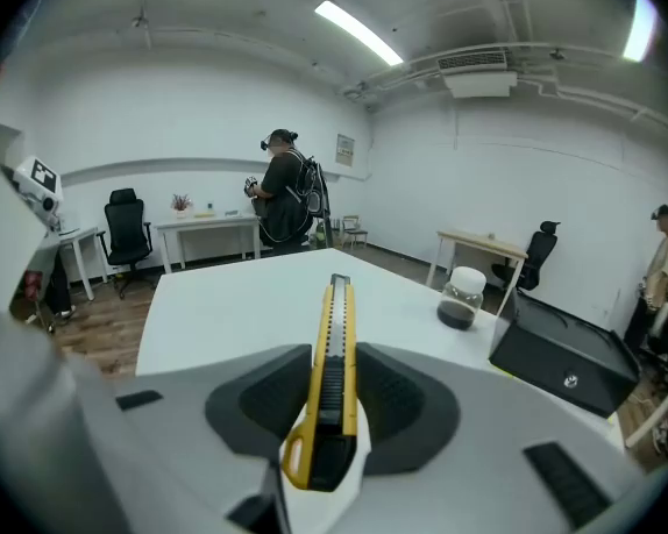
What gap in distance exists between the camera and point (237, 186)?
2.15m

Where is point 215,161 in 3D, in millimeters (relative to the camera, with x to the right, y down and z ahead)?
(-1577, -1398, 1832)

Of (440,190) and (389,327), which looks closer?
(389,327)

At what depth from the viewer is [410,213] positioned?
2.93m

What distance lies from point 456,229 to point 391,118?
8.103ft

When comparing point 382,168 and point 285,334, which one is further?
point 382,168

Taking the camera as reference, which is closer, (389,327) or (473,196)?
(389,327)

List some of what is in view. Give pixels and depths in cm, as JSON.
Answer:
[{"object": "knife", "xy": [332, 369], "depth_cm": 10.2}]

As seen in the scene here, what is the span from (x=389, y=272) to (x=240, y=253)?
253.8cm

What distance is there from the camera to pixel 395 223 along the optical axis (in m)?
3.21

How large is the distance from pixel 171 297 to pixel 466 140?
11.388ft

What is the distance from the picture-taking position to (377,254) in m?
3.30

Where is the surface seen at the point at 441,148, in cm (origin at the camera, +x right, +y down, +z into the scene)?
(175.1, -189.1, 222.2)

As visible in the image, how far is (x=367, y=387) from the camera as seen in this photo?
91 mm

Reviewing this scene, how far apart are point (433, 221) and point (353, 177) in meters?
1.78

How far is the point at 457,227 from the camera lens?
93.19 inches

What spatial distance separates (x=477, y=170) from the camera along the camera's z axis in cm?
193.3

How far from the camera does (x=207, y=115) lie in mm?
1478
